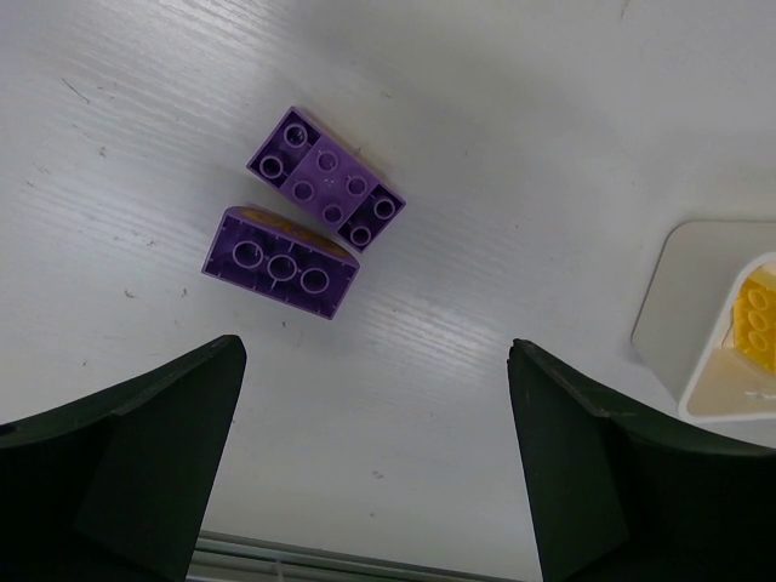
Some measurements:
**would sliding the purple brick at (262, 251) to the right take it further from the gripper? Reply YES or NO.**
NO.

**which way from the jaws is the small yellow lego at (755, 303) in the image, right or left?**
right

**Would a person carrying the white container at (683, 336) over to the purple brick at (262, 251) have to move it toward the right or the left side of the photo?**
left

